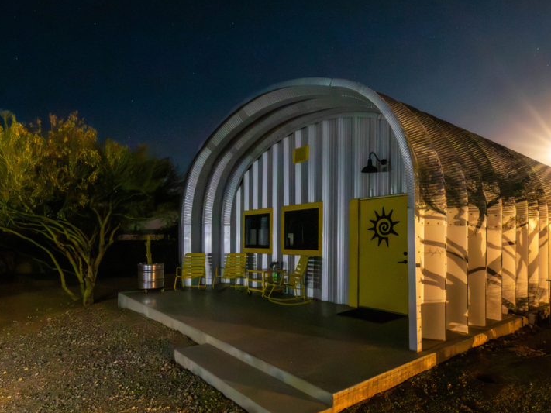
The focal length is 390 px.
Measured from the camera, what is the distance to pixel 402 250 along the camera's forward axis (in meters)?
6.44

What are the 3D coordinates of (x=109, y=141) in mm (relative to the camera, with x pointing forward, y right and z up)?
(9481, -3883, 1550)

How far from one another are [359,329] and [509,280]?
2765 mm

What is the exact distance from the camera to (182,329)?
627 centimetres

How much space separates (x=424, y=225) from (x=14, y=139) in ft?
27.4

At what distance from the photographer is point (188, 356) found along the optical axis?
493 cm

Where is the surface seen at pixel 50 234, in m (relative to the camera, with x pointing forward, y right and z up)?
(9.11, -4.97, -0.60)

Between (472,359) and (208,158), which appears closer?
(472,359)

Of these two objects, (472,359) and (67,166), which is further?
(67,166)

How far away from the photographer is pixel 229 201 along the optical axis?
10.3 m

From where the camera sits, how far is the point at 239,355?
478cm

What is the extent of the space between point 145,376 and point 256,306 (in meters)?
2.88

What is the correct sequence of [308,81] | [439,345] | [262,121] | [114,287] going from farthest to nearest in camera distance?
[114,287] > [262,121] > [308,81] > [439,345]

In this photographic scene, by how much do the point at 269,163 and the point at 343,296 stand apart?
11.8ft

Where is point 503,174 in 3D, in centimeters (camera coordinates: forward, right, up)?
(633, 387, 54)

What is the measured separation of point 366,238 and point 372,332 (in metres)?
2.02

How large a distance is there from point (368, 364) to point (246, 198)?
20.7ft

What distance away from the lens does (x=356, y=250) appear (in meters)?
7.19

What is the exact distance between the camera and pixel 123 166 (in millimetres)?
9588

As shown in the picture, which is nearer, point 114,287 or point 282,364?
point 282,364

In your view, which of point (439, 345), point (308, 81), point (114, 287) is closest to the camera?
point (439, 345)

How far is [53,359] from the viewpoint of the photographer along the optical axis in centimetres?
557

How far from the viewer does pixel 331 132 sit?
25.4 ft
